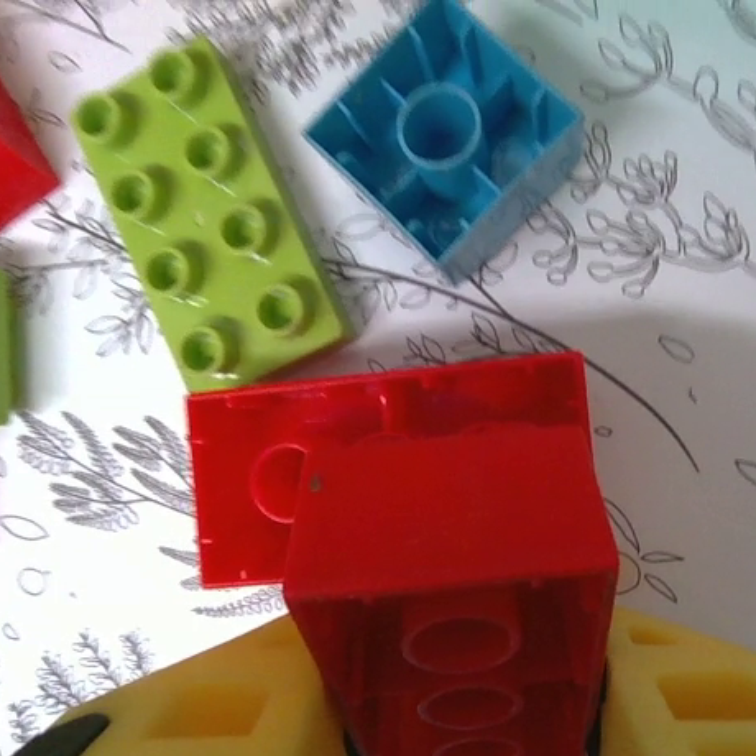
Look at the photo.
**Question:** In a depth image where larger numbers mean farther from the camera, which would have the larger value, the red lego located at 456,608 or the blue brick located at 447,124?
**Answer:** the blue brick

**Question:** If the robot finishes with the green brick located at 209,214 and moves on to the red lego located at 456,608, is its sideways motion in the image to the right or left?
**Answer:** right

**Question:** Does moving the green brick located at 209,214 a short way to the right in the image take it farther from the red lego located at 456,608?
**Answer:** no

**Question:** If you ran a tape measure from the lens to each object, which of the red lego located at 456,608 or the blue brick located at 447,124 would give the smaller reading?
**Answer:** the red lego

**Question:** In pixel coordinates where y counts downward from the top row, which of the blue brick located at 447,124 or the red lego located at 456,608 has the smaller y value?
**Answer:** the blue brick

